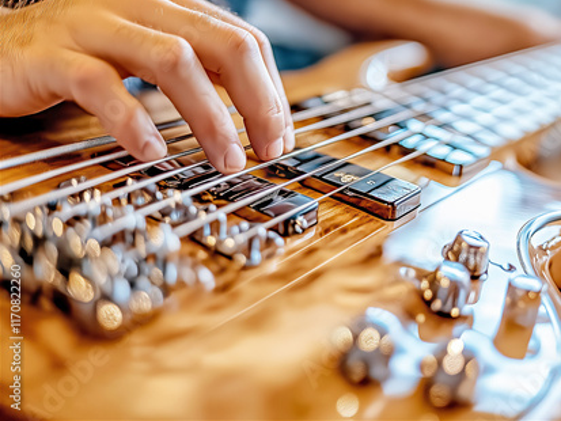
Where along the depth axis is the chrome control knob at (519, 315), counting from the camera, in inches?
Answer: The depth is 9.9in.
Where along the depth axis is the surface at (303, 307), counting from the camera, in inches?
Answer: The depth is 9.6in.
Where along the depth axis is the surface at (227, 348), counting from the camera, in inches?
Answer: The depth is 8.8in.
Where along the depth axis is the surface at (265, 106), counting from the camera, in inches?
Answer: The depth is 11.6in.
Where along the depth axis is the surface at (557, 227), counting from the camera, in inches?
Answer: The depth is 12.4in.
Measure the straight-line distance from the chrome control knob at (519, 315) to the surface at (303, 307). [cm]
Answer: I'd say 7.9cm.
